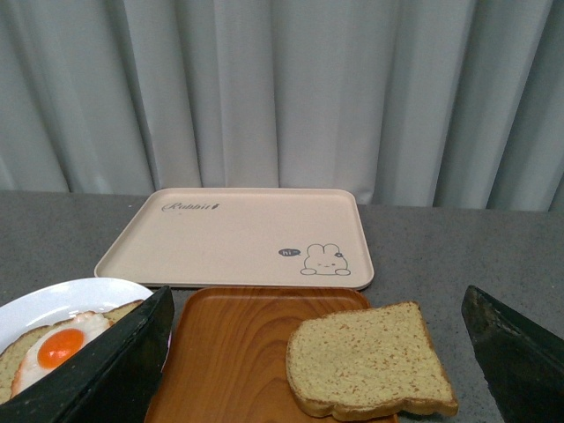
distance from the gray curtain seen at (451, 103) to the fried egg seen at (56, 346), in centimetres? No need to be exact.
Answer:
60 centimetres
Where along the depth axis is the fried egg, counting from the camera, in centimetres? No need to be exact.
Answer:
About 32 centimetres from the camera.
